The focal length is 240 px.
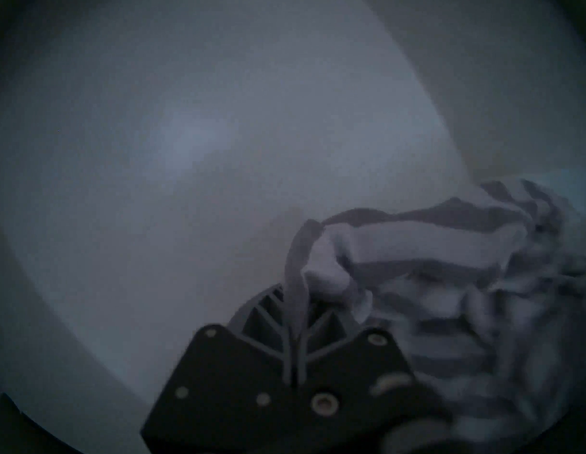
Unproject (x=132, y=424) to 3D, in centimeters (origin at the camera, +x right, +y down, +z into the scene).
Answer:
(-28.1, 34.7, 32.1)

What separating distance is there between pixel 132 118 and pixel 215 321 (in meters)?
0.39

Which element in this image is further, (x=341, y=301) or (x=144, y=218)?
(x=144, y=218)

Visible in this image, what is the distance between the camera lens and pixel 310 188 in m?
0.46

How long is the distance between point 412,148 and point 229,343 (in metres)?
0.61

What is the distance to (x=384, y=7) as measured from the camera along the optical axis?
453 mm

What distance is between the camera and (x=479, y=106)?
464 millimetres

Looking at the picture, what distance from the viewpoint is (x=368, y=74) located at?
492mm

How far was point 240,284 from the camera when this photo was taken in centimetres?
43.0

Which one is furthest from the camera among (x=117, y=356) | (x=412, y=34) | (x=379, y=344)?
(x=412, y=34)

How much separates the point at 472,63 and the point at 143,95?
0.66 m

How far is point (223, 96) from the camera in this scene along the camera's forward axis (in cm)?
40.0

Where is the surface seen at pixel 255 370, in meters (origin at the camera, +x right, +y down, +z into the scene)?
(-0.010, 0.040, 0.063)

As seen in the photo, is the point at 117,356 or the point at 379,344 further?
the point at 117,356

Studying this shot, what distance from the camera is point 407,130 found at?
0.53 m

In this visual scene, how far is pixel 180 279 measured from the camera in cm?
39.6

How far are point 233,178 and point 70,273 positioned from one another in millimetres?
327

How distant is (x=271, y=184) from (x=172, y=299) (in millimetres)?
272

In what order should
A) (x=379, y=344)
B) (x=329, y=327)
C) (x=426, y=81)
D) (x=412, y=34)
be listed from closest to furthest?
(x=379, y=344) < (x=329, y=327) < (x=412, y=34) < (x=426, y=81)

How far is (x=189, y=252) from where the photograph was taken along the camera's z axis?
39.8 cm

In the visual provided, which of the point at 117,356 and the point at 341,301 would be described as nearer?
the point at 341,301

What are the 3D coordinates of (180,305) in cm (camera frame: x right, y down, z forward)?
(-19.8, 13.9, 39.8)

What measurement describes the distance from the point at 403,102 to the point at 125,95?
0.59m
